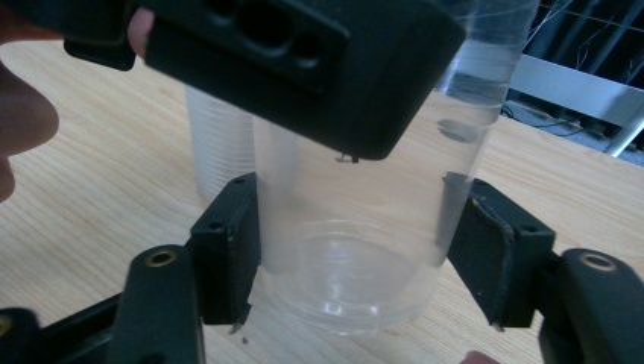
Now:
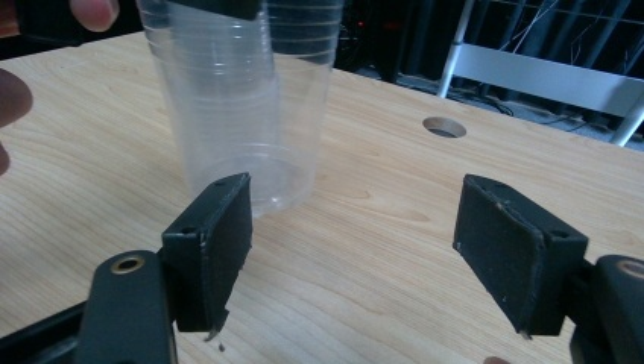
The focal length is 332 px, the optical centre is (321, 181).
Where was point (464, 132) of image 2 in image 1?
[475, 137]
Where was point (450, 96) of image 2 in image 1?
[451, 92]
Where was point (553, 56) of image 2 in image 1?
[558, 59]
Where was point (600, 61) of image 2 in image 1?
[605, 67]
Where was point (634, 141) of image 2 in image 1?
[628, 151]
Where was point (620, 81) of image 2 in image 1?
[623, 90]
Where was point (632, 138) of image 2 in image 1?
[627, 148]
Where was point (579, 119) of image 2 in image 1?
[577, 124]
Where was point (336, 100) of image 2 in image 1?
hidden
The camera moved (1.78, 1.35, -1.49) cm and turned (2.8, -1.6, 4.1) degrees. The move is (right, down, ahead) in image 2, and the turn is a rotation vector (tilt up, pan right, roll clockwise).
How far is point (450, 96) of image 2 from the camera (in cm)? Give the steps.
Match in image 1: (451, 92)
Lens distortion: small
With the camera's turn undone = (451, 92) rotated by (-2.8, 1.6, -4.1) degrees = (454, 99)
Parallax in x = 454 - 450 = 4 px, too small to triangulate
Depth ≈ 190.7 cm
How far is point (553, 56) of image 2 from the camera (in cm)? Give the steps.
Match in image 1: (558, 59)
Lens distortion: small
With the camera's turn undone = (558, 59) rotated by (-2.8, 1.6, -4.1) degrees = (559, 58)
Parallax in x = 559 - 553 = 6 px, too small to triangulate
Depth ≈ 161.4 cm
